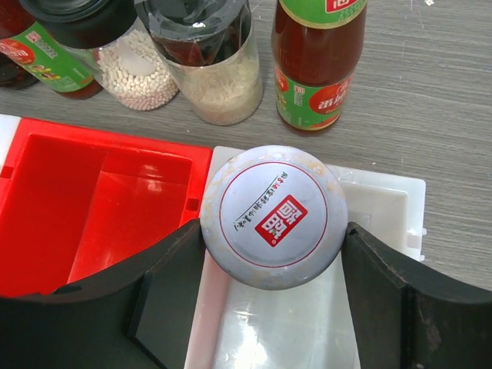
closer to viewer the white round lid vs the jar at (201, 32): white round lid
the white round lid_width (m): 0.06
